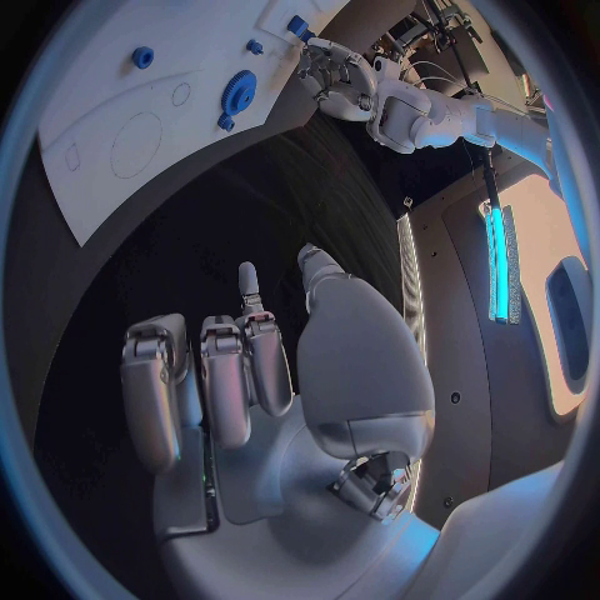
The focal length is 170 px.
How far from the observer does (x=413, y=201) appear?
7.853 feet

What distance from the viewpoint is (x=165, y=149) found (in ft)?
0.47

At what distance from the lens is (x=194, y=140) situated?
0.18 m

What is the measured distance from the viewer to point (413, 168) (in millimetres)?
2021

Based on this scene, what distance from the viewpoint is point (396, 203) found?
101.37 inches

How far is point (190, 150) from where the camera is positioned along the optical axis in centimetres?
18.8

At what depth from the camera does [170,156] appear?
160mm

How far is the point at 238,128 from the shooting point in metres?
0.25
